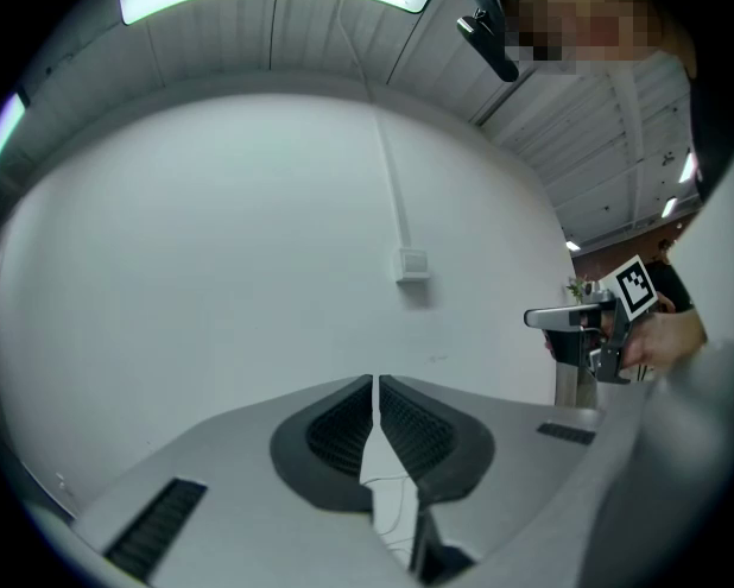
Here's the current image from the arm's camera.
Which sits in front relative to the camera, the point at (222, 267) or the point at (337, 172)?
the point at (222, 267)
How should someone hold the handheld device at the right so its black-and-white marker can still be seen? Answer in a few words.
By its handle, keeping the marker uncovered
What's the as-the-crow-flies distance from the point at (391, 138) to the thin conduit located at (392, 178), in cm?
about 25.1 centimetres
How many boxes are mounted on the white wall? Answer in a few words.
Just one
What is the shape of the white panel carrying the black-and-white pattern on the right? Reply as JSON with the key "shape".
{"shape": "square"}
